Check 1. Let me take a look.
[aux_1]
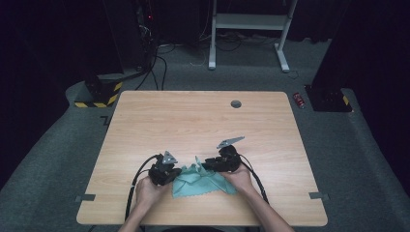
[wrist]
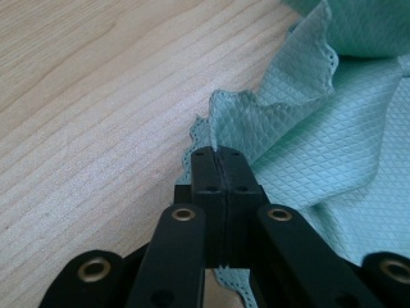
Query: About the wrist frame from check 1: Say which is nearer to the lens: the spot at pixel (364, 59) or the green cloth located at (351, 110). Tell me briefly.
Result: Pretty sure it's the green cloth located at (351, 110).
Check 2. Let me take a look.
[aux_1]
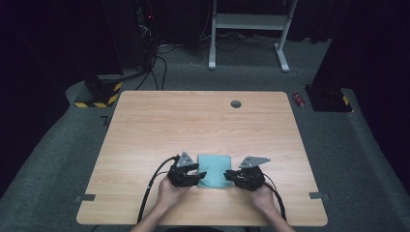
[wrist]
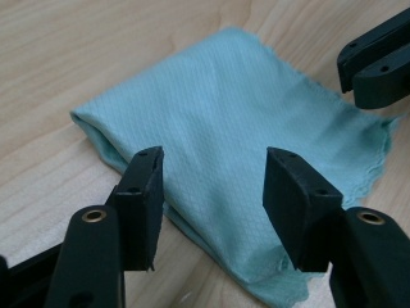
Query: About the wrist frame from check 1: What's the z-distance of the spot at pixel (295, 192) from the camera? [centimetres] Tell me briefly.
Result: I'd estimate 9.5 cm.
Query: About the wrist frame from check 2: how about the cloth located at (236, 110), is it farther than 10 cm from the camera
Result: Yep
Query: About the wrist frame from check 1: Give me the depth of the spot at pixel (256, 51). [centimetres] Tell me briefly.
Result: I'd estimate 14.3 cm.
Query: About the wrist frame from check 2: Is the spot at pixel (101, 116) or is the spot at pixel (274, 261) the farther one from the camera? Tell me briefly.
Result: The spot at pixel (101, 116) is deeper.
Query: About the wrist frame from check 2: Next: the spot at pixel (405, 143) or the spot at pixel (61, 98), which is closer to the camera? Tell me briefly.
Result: The spot at pixel (61, 98) is nearer.
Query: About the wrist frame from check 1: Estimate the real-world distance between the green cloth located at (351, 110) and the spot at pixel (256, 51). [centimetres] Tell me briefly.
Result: About 6.1 cm, straight-line.
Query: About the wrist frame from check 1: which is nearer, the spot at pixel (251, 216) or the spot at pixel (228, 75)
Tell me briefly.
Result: The spot at pixel (251, 216) sits closer.
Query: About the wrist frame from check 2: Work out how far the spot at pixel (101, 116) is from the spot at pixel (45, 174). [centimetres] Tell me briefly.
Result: That's roughly 3.6 cm.
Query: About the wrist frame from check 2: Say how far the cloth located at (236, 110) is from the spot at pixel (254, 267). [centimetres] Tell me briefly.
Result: About 8.2 cm.
